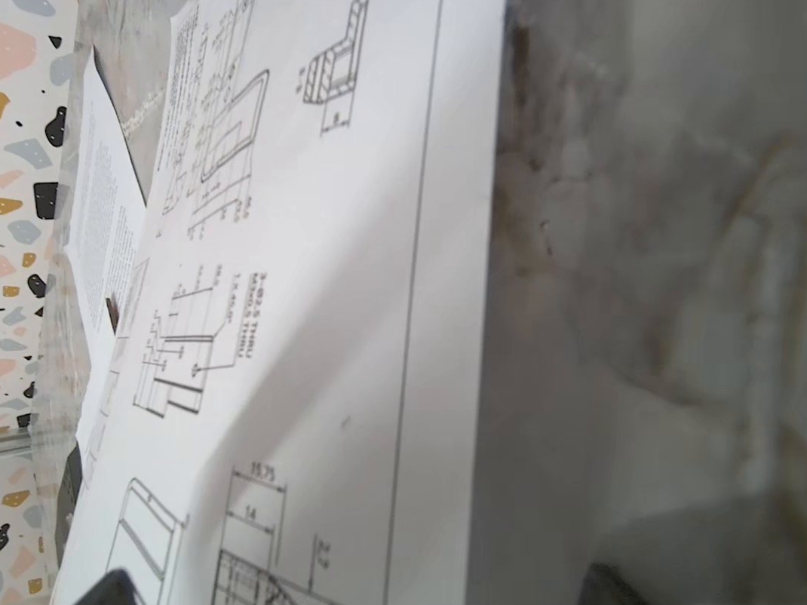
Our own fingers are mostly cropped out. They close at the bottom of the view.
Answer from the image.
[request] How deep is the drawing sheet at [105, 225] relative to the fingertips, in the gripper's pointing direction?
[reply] 31.8 centimetres
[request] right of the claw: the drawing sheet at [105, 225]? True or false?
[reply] false
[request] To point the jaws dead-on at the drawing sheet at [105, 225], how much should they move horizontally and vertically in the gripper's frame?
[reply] left 19.3 centimetres and down 3.8 centimetres
